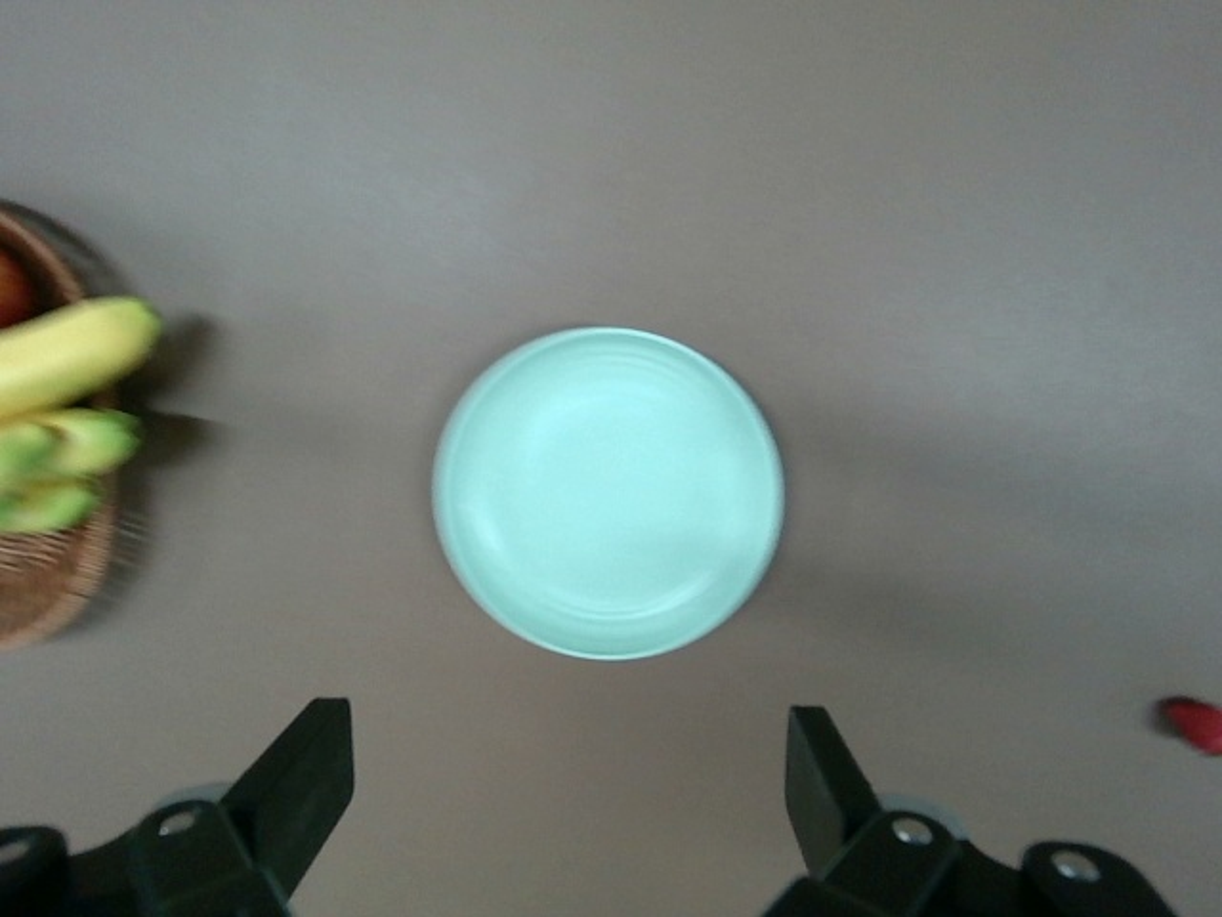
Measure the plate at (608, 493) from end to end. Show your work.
Real span ≈ 20.4 cm
Opposite edges: (432, 493), (783, 493)
Span in pixels = 783 - 432 = 351 px
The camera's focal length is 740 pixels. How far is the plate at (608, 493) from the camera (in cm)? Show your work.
Depth = focal length × real span / span in pixels = 740 × 20.4 / 351 = 43.0 cm
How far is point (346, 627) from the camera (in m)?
0.481
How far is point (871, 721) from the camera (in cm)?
48.1
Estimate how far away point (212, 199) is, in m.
0.427
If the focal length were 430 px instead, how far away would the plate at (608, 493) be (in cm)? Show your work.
Depth = focal length × real span / span in pixels = 430 × 20.4 / 351 = 25.0 cm
